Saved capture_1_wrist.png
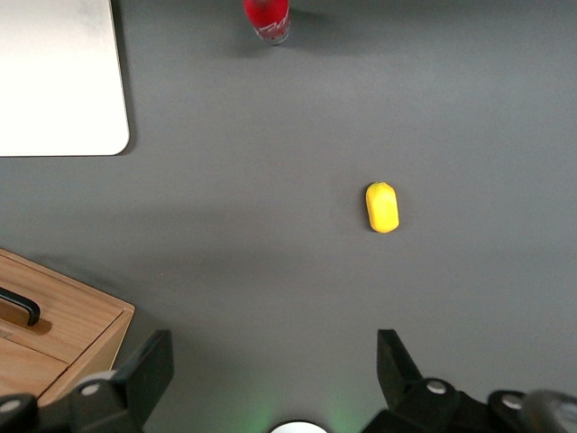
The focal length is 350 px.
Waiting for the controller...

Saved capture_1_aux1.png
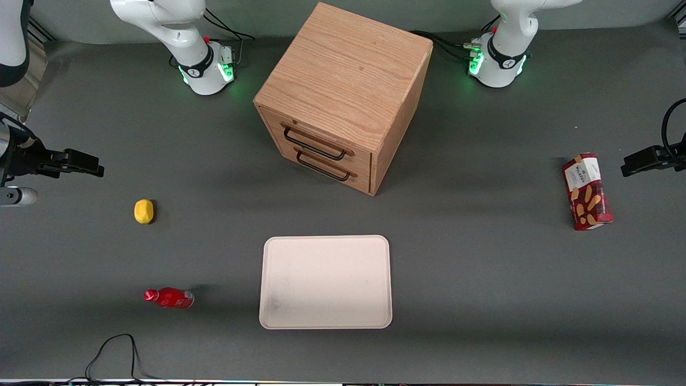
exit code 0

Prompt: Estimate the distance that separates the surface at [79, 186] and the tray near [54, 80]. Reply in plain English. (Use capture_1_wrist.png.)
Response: Roughly 16.3 cm in a straight line.

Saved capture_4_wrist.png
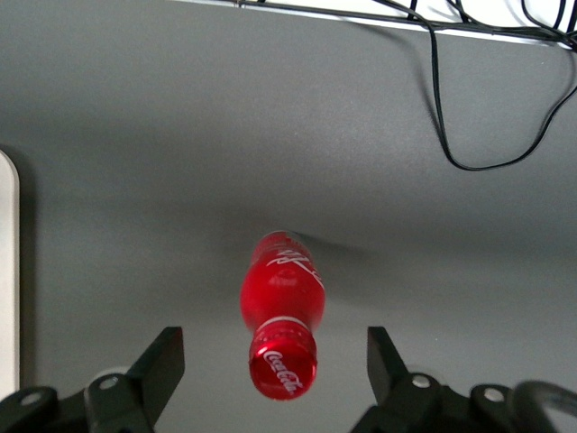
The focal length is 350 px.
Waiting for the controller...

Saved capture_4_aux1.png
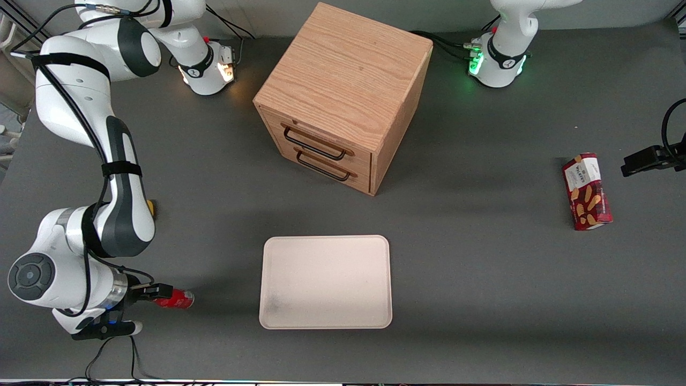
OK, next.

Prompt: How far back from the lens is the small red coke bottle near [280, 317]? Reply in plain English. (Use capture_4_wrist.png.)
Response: It's 14.8 cm away.

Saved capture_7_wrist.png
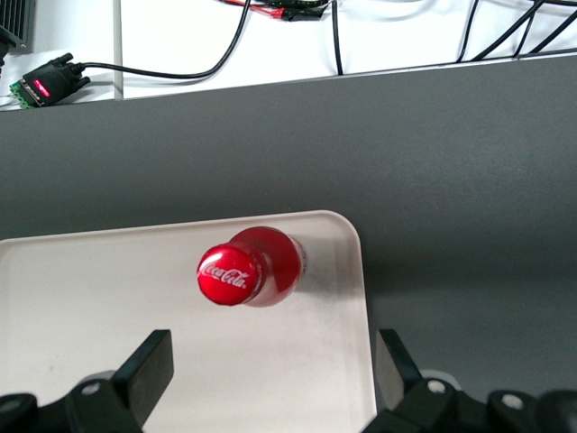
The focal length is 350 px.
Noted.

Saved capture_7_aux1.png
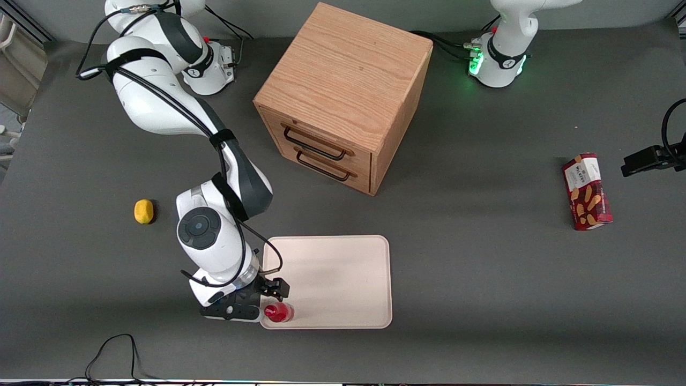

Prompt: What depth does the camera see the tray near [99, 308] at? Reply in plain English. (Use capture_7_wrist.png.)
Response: 33.5 cm or so.

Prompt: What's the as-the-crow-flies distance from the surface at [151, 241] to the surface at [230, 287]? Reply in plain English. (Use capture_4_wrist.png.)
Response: The distance is about 8.2 cm.

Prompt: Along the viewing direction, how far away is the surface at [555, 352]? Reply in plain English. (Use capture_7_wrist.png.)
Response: Its depth is about 30.3 cm.

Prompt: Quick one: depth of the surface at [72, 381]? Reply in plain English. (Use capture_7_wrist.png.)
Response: Its depth is about 32.9 cm.

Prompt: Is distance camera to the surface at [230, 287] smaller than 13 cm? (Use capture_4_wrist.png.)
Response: no

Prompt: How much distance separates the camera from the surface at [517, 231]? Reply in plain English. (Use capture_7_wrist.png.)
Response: Maybe 31.6 cm.

